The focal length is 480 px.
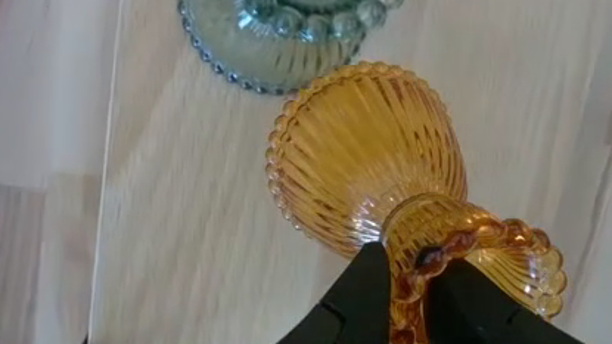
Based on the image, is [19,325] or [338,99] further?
[19,325]

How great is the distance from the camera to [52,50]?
233 mm

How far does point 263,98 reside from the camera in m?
0.207

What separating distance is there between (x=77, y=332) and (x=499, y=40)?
250mm

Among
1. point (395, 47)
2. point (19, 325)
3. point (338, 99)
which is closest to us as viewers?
point (338, 99)

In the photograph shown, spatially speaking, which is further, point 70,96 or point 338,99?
point 70,96

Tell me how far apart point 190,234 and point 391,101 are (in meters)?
0.109

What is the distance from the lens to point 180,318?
0.218 metres

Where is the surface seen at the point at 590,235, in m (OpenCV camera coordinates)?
(0.175, 0.039, 0.273)

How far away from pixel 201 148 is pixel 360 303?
147 millimetres

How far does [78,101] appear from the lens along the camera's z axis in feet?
0.772

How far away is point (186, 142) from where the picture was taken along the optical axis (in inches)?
8.21

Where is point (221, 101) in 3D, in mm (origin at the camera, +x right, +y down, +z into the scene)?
(-35, -30, 209)

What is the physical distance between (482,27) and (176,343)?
19.7cm

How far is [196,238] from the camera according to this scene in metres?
0.213

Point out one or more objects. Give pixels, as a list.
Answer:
- amber holder (381, 164)

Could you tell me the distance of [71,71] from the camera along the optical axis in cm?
23.4

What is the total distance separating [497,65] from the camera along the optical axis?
8.26 inches
